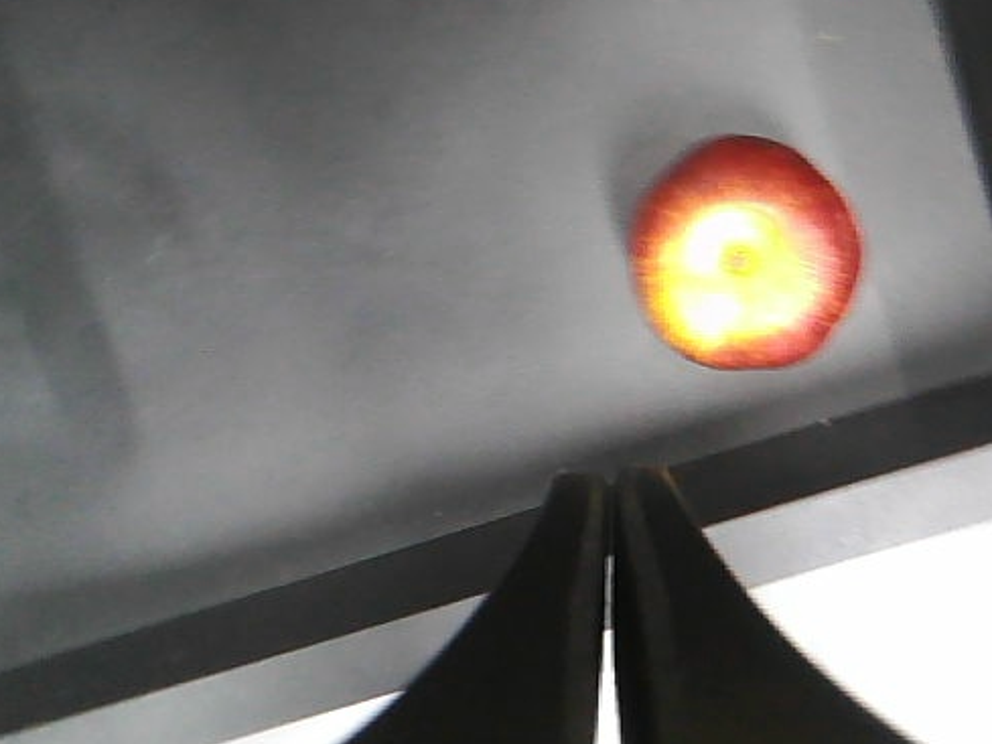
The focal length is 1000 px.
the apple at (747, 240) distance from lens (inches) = 11
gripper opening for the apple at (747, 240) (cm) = 7
